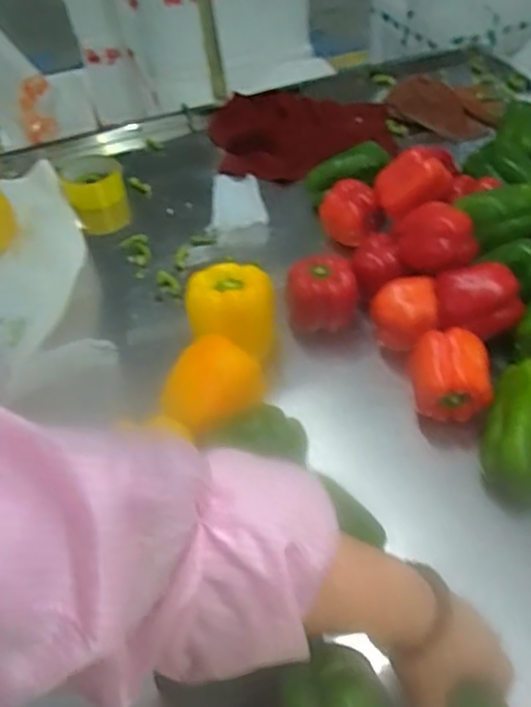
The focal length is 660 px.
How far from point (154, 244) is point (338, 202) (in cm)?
25.7

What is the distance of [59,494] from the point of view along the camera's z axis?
280 mm

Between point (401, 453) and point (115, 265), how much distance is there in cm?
45.4

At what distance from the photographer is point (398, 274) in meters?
0.741

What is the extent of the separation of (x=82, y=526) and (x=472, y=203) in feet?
2.000

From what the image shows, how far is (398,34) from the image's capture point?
7.024 ft

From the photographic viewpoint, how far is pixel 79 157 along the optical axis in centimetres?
104.0

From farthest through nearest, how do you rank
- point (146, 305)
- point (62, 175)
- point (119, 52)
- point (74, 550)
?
1. point (119, 52)
2. point (62, 175)
3. point (146, 305)
4. point (74, 550)

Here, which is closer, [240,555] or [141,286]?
[240,555]

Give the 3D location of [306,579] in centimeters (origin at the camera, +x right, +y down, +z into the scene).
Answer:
(2.1, 11.6, 33.5)

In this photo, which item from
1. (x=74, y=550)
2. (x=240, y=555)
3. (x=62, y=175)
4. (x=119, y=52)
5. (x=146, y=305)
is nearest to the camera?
(x=74, y=550)

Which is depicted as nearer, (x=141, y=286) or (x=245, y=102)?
(x=141, y=286)

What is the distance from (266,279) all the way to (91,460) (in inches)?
18.59

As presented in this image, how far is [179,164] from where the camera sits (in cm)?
106.6

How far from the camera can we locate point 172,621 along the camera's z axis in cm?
32.4

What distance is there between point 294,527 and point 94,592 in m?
0.104

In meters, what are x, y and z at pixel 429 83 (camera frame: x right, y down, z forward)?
(0.282, -0.462, 1.118)

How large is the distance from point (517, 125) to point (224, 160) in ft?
1.443

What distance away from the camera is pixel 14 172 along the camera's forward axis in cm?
106.6

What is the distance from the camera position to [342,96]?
1.212 meters

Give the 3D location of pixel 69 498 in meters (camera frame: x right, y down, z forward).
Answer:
(-0.079, 0.059, 0.277)

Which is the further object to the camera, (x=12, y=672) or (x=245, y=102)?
(x=245, y=102)

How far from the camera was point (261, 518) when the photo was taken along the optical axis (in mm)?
337
